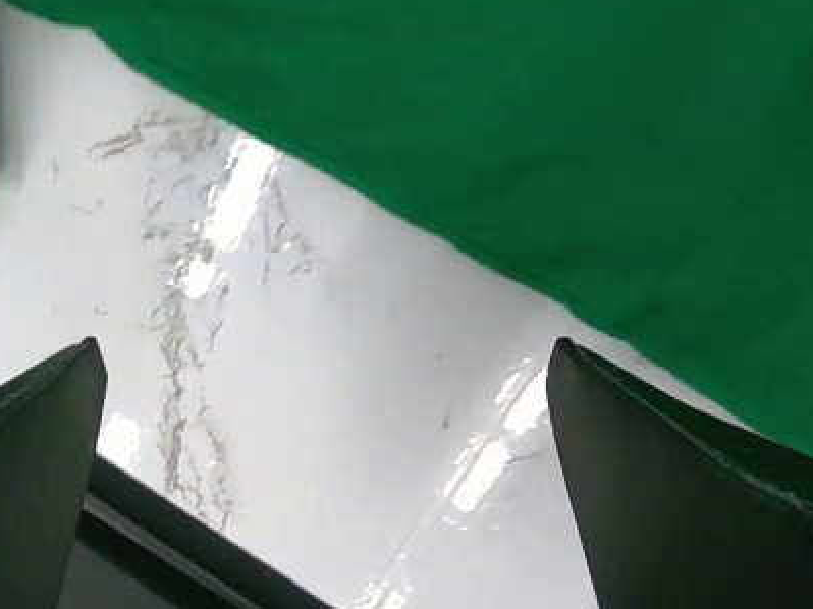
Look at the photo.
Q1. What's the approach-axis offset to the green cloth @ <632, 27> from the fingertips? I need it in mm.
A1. 84 mm

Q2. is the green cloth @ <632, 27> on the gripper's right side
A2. Yes

